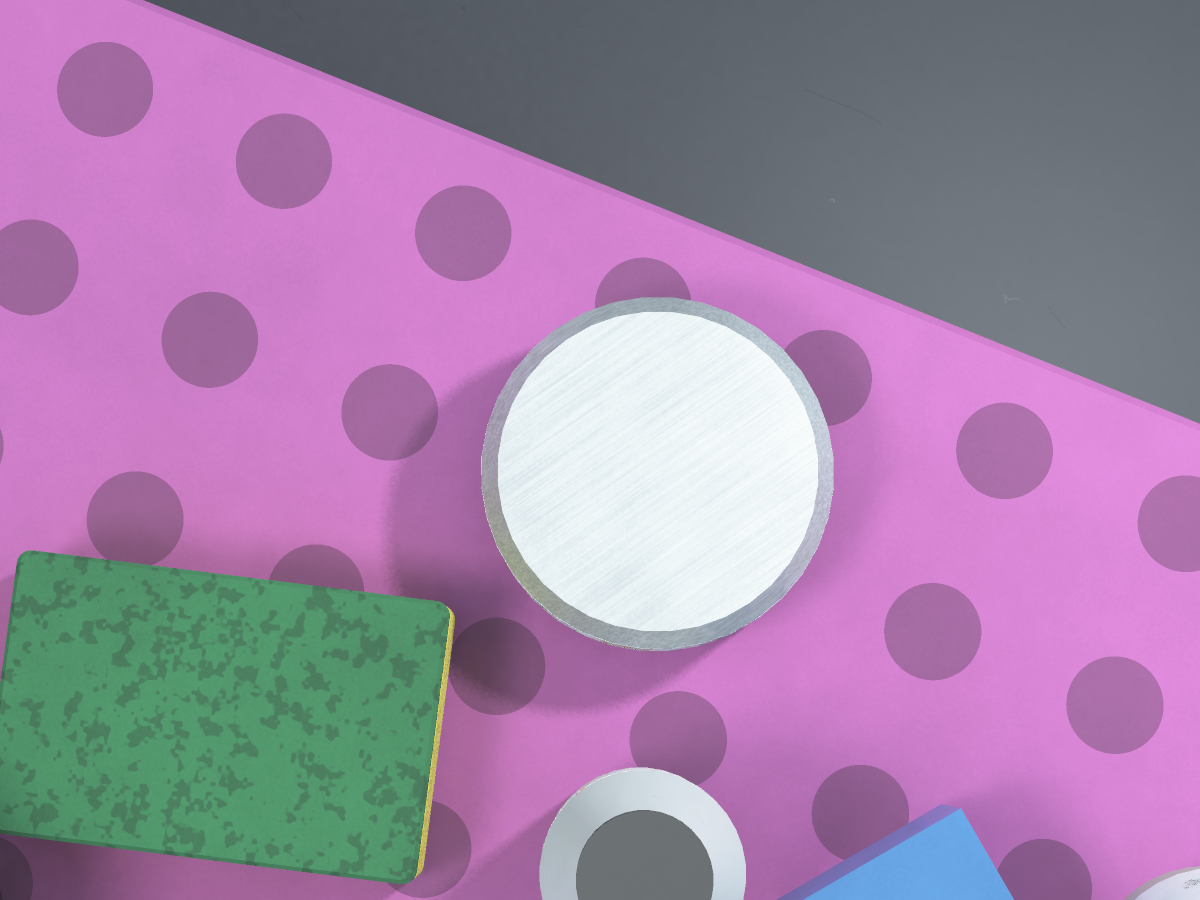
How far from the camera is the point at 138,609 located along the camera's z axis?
2.828ft

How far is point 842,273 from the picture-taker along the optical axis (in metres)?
1.705

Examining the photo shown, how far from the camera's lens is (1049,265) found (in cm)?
170.5

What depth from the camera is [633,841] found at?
787mm

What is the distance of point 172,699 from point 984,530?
206 millimetres

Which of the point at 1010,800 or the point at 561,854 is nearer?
the point at 561,854

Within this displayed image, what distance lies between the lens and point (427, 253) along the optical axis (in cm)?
90.8

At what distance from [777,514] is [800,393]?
1.17 inches

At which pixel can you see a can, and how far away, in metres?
(657, 473), 0.868 metres

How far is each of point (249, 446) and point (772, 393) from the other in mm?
134

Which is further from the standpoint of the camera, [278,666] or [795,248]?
[795,248]

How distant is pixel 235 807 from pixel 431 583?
8.0 centimetres

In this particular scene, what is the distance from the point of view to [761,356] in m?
0.871

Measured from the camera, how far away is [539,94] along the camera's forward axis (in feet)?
5.614

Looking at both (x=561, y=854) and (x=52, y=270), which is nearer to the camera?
(x=561, y=854)

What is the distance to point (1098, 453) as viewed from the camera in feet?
2.966

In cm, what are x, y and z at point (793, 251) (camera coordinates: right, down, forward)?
(9.1, -9.3, 170.5)

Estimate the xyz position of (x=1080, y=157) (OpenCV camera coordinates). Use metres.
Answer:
(0.227, -0.138, 1.709)
